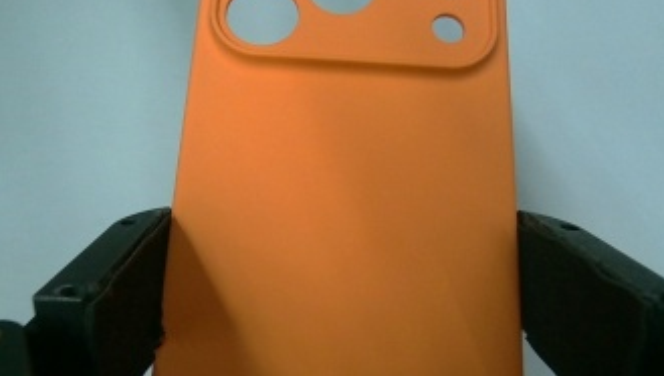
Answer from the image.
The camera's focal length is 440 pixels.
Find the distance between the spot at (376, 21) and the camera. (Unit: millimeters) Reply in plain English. The camera sees the spot at (376, 21) at a depth of 92 mm.
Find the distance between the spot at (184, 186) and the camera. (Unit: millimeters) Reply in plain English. The camera sees the spot at (184, 186) at a depth of 81 mm.
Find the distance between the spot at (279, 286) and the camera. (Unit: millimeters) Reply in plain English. The camera sees the spot at (279, 286) at a depth of 78 mm.
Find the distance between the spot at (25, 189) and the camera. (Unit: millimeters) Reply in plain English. The camera sees the spot at (25, 189) at a depth of 179 mm.
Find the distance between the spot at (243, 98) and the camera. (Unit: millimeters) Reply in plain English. The camera sees the spot at (243, 98) at a depth of 86 mm.
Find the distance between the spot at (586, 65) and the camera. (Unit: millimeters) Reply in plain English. The camera sees the spot at (586, 65) at a depth of 213 mm.
